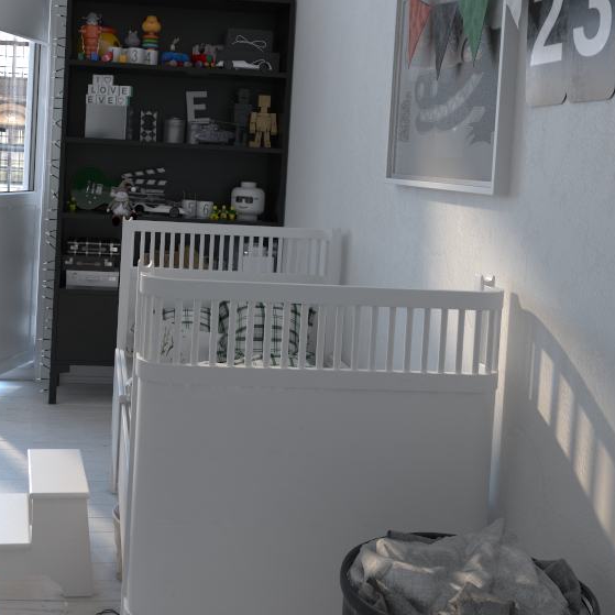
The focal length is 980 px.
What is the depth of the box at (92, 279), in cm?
408.8
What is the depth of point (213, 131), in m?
4.018
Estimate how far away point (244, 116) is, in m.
4.091
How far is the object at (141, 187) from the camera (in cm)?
416.9
